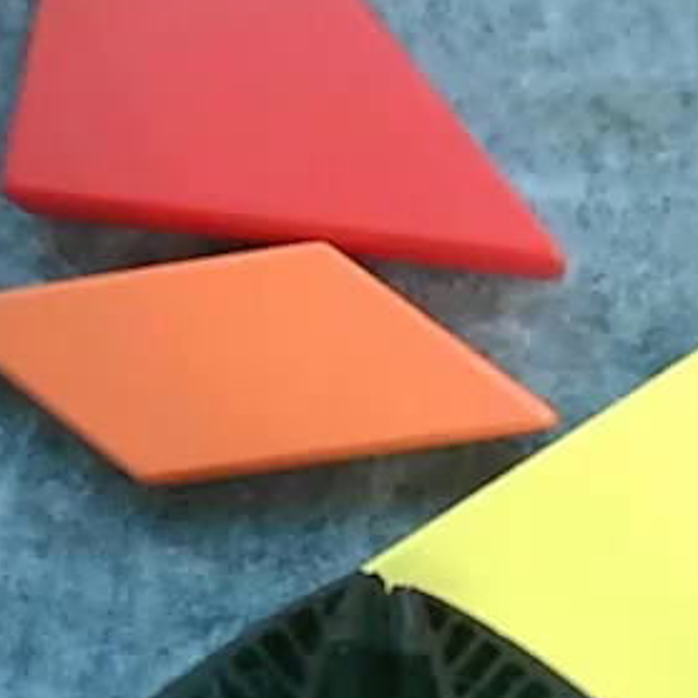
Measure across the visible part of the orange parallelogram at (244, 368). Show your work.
Real size ≈ 2.6 cm
Opposite edges: (227, 255), (260, 474)
Apparent size = √((260 − 227)² + (474 − 255)²) = 221 px
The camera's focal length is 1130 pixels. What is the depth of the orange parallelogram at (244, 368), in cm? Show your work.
Depth = focal length × real size / apparent size = 1130 × 2.6 / 221 = 13.3 cm
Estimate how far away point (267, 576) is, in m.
0.136
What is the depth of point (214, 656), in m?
0.106
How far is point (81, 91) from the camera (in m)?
0.135
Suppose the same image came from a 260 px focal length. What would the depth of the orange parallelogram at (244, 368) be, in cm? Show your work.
Depth = focal length × real size / apparent size = 260 × 2.6 / 221 = 3.1 cm
